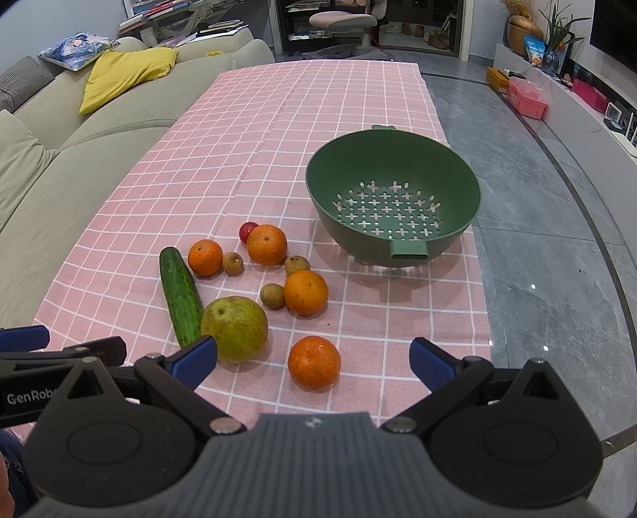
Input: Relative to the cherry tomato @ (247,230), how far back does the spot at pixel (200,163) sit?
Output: 14.1cm
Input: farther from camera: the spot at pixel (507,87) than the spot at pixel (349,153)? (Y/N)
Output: Y
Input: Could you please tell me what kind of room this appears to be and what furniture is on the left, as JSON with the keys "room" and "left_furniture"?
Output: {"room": "living room", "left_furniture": "sofa"}
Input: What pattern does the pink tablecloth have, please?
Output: White grid lines
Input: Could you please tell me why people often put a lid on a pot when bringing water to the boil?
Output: A lid keeps the heat in, so the water boils sooner.
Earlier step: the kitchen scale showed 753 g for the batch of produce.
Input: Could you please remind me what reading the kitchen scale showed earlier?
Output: The kitchen scale showed 753 g.
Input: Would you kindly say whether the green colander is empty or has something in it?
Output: The green colander is empty.
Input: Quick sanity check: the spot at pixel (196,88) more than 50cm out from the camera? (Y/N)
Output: Y
